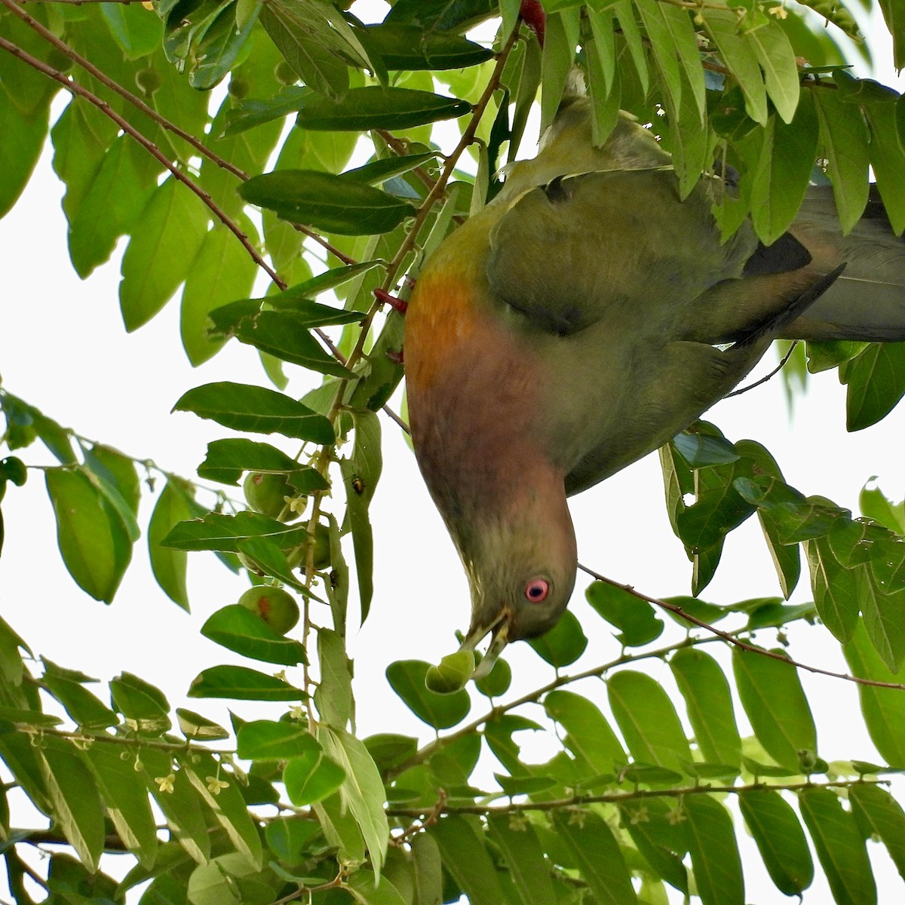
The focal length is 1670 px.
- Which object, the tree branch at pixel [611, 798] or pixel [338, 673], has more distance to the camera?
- I think the tree branch at pixel [611, 798].
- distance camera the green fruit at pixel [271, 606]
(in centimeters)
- Around 44.0 cm.
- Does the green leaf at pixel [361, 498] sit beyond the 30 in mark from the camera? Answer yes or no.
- No.
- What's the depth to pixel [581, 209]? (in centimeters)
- 45.3 cm.
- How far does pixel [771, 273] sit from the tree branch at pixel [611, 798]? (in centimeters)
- 16.2 cm or so.
